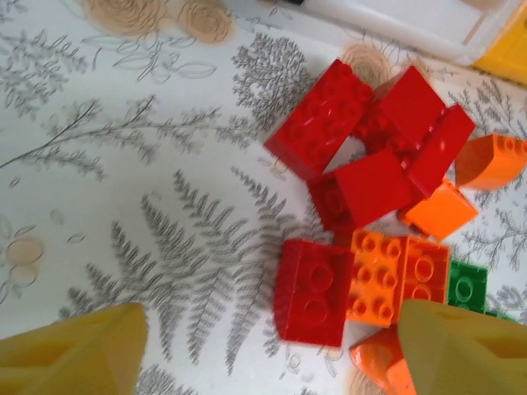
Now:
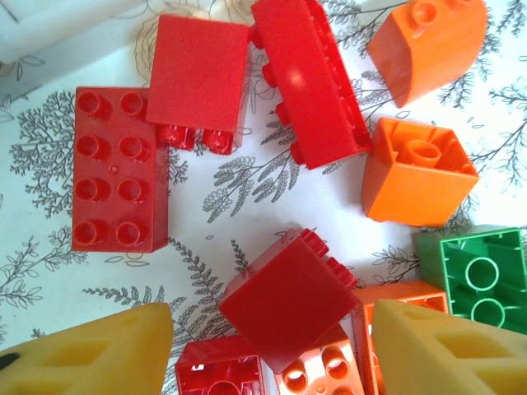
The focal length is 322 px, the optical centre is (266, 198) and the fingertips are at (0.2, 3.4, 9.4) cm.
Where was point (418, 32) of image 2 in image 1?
[501, 151]
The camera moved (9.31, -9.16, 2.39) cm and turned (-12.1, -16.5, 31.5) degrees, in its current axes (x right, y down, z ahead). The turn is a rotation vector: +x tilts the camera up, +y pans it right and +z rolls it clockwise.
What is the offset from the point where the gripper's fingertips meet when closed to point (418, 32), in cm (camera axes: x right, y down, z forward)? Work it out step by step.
Match in image 1: (501, 151)
Lens distortion: small
Without the rotation = (501, 151) rotated by (12.1, 16.5, -31.5) degrees = (608, -153)
Shift in x = 608 − 418 = 190 px
Pixels from centre = 608 − 266 = 342 px
Depth = (focal length × move right − pixels from centre × move ahead) ÷ shift = (322 × 9.31 − 342 × 2.39) ÷ 190 = (2997.82 − 817.38) ÷ 190 = 2180.44 ÷ 190 = 11.5 cm
Right of the camera = (x − centre x) × depth ÷ focal length = (418 − 266) × 11.5 ÷ 322 = 5.4 cm
Down from the camera = (y − centre y) × depth ÷ focal length = (32 − 198) × 11.5 ÷ 322 = -5.9 cm
Offset = (right, down, depth) − fingertips = (5.4, -5.9, 11.5) − (0.2, 3.4, 9.4) = (5.2, -9.3, 2.1) cm
Between the fingers? no
